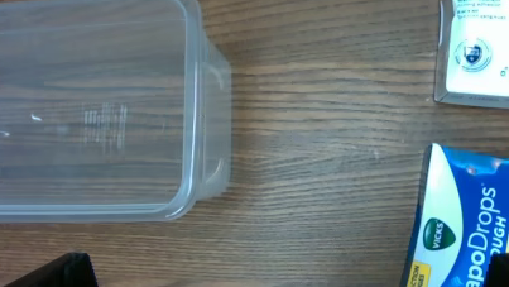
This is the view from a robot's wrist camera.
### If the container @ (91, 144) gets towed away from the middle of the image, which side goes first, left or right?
left

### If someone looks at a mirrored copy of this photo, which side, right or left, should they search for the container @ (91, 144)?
right

